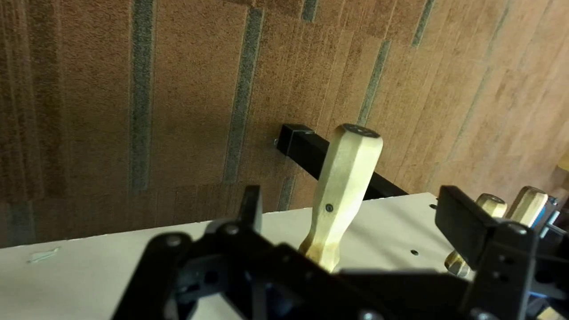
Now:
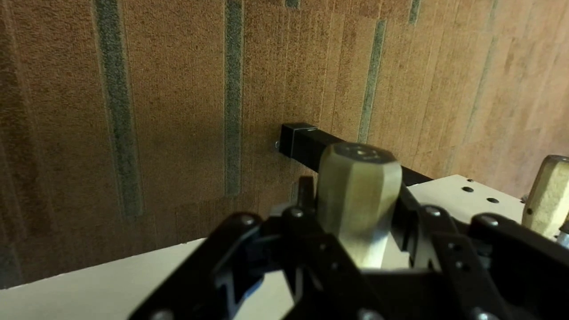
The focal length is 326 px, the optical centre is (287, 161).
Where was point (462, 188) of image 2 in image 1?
[429, 205]
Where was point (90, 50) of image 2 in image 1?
[123, 39]
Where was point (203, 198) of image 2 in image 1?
[202, 182]
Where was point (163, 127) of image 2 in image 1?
[177, 114]
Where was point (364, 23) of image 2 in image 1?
[370, 42]
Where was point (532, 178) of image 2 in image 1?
[507, 201]
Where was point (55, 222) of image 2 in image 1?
[70, 187]
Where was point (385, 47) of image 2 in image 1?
[386, 65]
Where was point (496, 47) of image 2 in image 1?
[490, 76]
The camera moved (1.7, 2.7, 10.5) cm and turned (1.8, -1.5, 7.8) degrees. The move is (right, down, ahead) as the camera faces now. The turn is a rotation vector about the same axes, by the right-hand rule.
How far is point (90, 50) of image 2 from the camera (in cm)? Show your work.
Same point in image 1: (123, 39)
Lens distortion: small
Corrected for the turn = (123, 39) rotated by (-1.8, 1.5, -7.8) degrees = (121, 74)
Shift in x = 121 - 90 = 31 px
Pixels from centre = 121 - 287 = -166 px
Depth = (focal length × move right - pixels from centre × move ahead) / shift = (326 × 1.7 - (-166) × 10.5) / 31 = (554.2 - (-1743)) / 31 = 2297.2 / 31 = 74.1 cm
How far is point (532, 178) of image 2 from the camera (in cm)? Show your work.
Same point in image 1: (507, 201)
Lens distortion: small
Corrected for the turn = (507, 201) rotated by (-1.8, 1.5, -7.8) degrees = (525, 181)
Shift in x = 525 - 532 = -7 px, too small to triangulate
Depth ≈ 277.0 cm
